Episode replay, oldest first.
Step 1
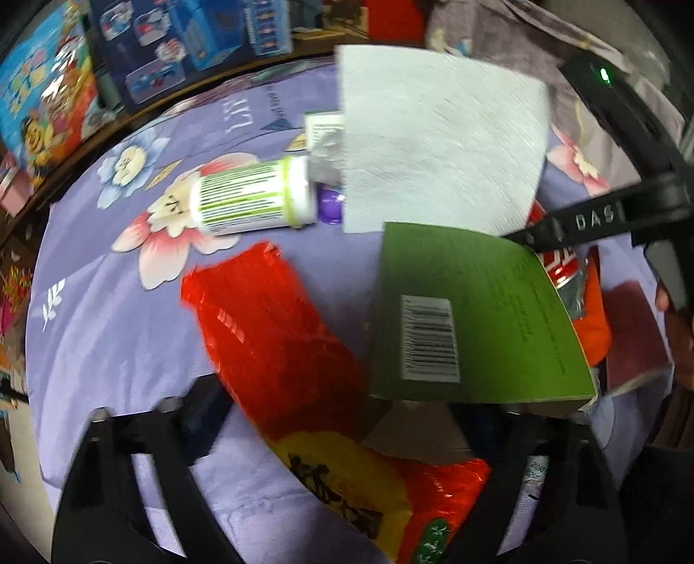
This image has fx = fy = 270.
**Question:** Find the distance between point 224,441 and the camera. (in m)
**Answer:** 0.131 m

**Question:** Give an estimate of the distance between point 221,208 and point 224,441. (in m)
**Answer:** 0.154 m

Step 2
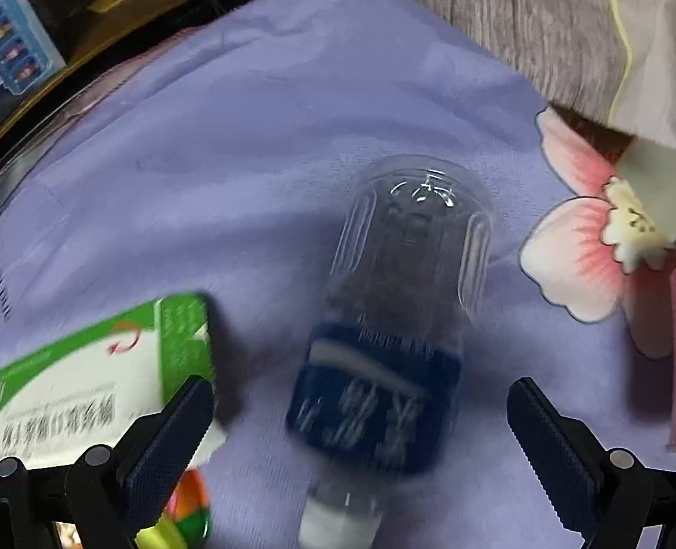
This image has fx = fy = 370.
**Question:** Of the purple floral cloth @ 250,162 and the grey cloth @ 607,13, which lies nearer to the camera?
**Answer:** the purple floral cloth

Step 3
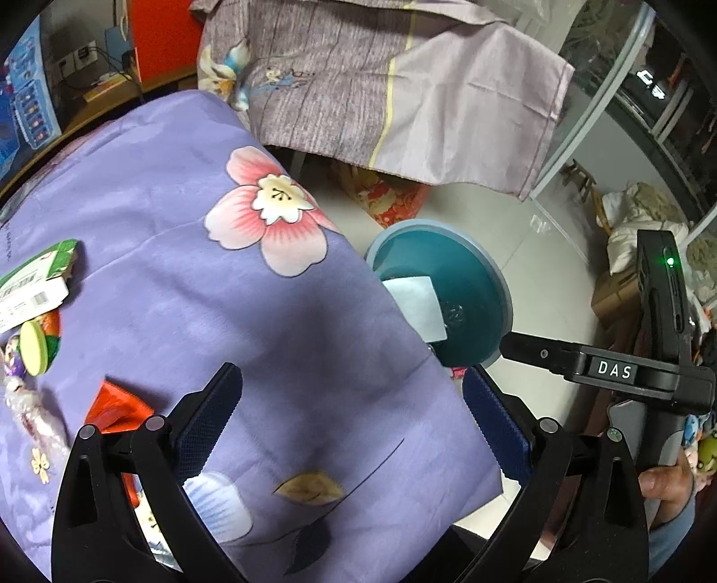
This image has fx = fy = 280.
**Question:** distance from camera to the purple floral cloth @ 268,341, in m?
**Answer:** 0.209 m

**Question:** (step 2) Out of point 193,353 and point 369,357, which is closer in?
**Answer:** point 369,357

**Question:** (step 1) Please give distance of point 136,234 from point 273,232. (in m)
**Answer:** 0.136 m

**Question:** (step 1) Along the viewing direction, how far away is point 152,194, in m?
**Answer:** 0.246 m

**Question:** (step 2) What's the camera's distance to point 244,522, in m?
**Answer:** 0.145 m

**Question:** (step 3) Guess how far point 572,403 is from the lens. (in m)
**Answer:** 0.776 m

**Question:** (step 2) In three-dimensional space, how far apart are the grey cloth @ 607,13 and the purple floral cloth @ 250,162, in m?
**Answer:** 0.523 m

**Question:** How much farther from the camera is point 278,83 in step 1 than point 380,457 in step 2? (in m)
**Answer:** 0.208 m

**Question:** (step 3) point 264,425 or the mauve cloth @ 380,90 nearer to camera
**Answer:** point 264,425

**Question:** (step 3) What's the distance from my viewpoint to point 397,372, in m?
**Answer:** 0.216 m

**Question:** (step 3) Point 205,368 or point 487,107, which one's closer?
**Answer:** point 205,368

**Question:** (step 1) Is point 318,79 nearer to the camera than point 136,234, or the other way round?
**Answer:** point 136,234

